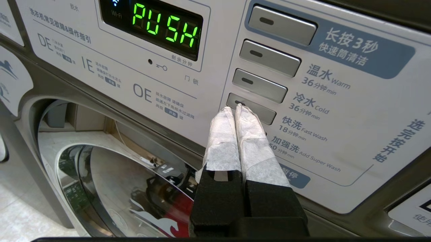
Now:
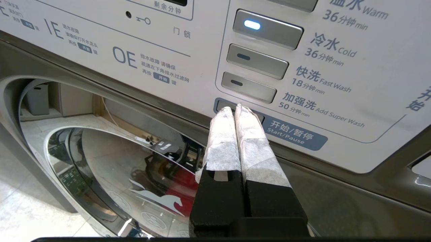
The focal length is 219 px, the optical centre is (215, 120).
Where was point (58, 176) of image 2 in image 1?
[62, 189]
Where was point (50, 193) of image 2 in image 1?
[50, 206]
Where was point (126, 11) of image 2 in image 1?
[149, 59]
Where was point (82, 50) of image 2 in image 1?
[107, 83]
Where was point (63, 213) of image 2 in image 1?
[59, 228]
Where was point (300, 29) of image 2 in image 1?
[285, 88]
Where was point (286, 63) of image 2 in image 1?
[274, 112]
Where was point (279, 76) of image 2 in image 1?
[268, 122]
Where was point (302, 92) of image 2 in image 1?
[287, 137]
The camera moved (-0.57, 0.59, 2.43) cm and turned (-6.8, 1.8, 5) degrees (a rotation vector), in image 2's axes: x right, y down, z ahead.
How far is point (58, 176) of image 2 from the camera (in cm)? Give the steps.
In image 1: (62, 189)
Lens distortion: small
Without the rotation = (62, 189) rotated by (6.8, -1.8, -5) degrees = (62, 176)
Parallax in x = 62 - 58 = 4 px, too small to triangulate
Depth by eye ≈ 41.2 cm
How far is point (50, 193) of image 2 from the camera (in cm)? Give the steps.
In image 1: (50, 206)
Lens distortion: small
Without the rotation = (50, 206) rotated by (6.8, -1.8, -5) degrees = (53, 193)
Parallax in x = 53 - 50 = 3 px, too small to triangulate
Depth by eye ≈ 74.4 cm
